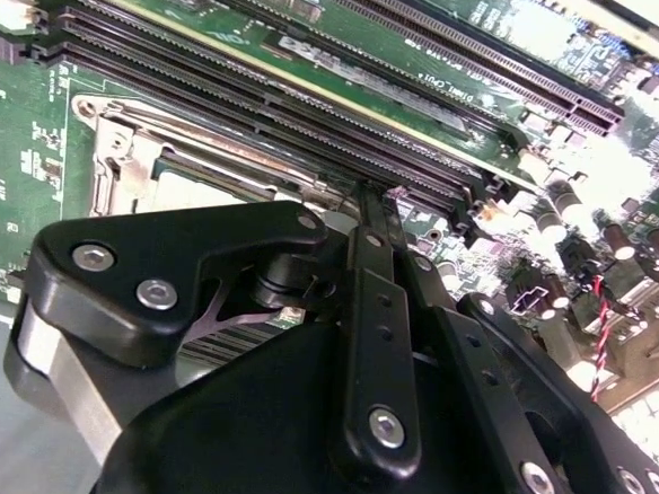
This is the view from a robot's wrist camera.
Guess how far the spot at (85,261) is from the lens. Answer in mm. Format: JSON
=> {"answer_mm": 72}
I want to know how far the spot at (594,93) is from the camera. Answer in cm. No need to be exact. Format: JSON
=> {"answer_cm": 12}
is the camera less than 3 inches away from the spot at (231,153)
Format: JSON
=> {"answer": false}
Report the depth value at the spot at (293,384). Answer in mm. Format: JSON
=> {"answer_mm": 72}
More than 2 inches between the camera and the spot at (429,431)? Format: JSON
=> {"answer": true}
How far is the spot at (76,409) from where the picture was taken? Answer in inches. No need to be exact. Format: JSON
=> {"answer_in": 3}
